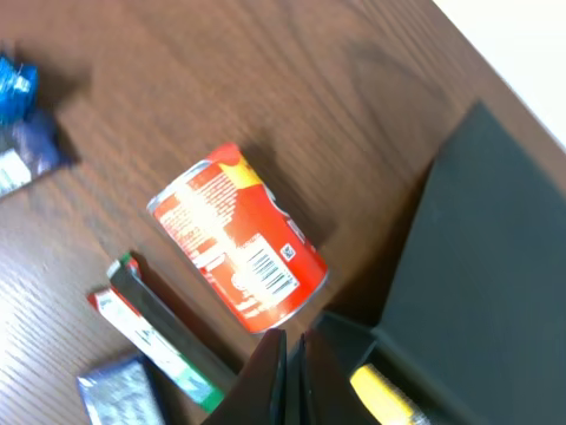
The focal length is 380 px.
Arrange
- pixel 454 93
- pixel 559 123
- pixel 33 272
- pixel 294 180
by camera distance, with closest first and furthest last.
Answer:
pixel 33 272 < pixel 294 180 < pixel 454 93 < pixel 559 123

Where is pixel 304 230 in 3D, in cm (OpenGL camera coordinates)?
(1.7, -1.4, -29.9)

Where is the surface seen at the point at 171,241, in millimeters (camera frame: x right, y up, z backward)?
(-79, -20, -272)

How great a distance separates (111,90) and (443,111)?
0.277 meters

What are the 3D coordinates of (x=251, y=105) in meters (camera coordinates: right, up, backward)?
(-0.024, 0.082, -0.296)

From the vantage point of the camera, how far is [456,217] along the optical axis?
309 mm

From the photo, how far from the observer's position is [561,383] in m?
0.293

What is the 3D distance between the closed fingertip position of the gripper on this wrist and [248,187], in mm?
139

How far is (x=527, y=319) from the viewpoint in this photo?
1.000ft

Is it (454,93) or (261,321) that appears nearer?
(261,321)

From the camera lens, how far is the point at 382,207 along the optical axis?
31.9cm

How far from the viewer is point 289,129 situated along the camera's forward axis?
0.994 feet

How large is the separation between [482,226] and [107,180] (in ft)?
0.988

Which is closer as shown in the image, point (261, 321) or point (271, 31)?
point (261, 321)

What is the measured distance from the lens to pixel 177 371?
24.9 cm

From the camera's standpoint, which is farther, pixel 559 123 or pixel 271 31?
pixel 559 123

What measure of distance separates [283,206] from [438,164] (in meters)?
0.143

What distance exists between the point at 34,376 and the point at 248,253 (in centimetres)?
16.2

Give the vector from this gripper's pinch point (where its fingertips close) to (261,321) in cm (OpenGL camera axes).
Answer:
(-1.4, -3.1, -13.1)

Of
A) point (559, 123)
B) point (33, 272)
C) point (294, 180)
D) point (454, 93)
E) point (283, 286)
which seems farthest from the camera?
point (559, 123)

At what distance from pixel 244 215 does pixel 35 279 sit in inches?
5.79

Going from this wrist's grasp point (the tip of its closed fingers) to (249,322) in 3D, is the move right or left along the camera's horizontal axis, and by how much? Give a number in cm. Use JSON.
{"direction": "left", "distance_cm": 2.1}

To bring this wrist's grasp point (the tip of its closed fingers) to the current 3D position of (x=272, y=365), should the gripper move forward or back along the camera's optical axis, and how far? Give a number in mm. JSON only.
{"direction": "back", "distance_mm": 23}

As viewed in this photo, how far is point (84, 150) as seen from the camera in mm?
262

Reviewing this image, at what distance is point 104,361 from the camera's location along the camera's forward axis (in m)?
0.255

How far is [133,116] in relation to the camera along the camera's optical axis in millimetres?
273

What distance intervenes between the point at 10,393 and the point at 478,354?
0.996 ft
